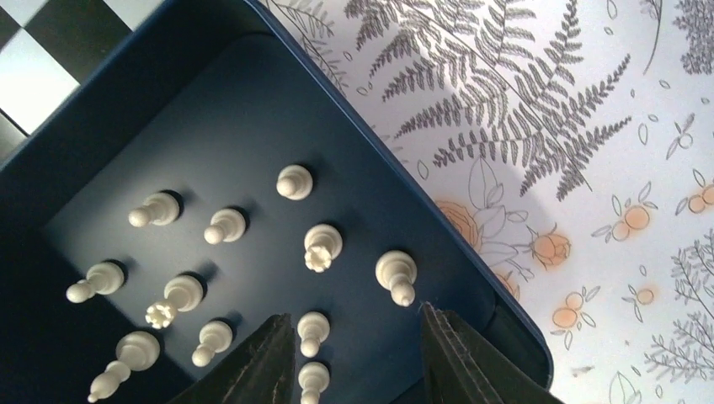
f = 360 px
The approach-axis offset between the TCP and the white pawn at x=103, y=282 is 6.2cm.
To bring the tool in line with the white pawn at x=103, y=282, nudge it left.
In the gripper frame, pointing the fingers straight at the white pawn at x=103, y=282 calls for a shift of 12.4cm left and 3.4cm down.
